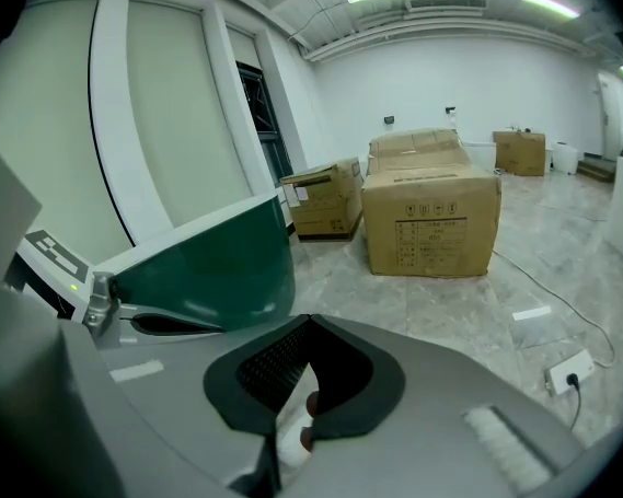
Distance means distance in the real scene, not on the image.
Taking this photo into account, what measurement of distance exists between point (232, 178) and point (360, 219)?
1109 mm

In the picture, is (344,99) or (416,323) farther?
(344,99)

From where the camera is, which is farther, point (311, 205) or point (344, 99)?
point (344, 99)

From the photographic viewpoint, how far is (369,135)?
2.367 m

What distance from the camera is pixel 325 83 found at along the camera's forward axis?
2078 mm

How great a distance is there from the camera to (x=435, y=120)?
1846 millimetres

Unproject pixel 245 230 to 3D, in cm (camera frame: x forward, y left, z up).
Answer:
(43.5, 18.0, 5.0)

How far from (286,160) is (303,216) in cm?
110.4

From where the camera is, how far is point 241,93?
37.08 inches

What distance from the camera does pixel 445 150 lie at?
2.085 feet

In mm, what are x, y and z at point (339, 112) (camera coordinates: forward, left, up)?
(2297, -490, 2331)

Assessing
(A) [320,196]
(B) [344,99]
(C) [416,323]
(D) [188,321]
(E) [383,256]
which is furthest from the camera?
(B) [344,99]

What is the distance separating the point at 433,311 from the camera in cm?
54.3

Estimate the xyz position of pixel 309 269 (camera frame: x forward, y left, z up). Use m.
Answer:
(1.025, 0.014, -0.129)

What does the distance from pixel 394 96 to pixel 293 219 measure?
269.3 cm

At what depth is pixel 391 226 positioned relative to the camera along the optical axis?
0.629 m

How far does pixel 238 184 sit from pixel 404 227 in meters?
1.225

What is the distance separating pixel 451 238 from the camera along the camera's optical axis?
1.755 ft

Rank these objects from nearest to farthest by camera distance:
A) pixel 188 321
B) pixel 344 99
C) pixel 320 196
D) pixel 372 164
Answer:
pixel 188 321, pixel 372 164, pixel 320 196, pixel 344 99

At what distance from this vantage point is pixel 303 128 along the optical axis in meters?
1.764

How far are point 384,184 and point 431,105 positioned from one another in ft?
9.257

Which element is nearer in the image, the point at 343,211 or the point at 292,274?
the point at 292,274

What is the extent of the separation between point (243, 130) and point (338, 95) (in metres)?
2.210
